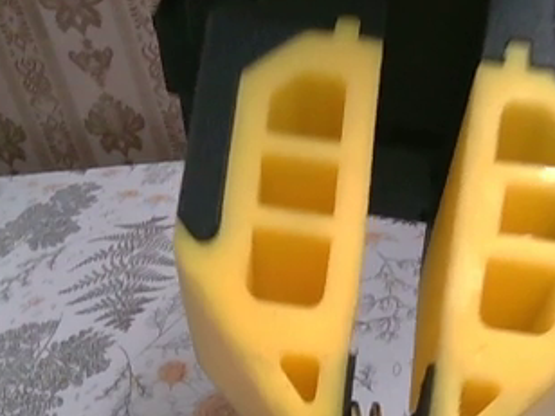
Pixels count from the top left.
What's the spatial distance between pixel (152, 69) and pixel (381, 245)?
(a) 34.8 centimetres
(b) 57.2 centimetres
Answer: a
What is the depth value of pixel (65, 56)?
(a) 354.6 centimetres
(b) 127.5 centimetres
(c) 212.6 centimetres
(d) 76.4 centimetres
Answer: d
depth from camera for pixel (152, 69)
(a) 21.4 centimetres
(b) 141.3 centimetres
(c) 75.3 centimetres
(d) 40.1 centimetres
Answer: c
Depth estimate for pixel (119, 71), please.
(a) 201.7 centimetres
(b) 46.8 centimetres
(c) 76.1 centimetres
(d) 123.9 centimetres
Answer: c
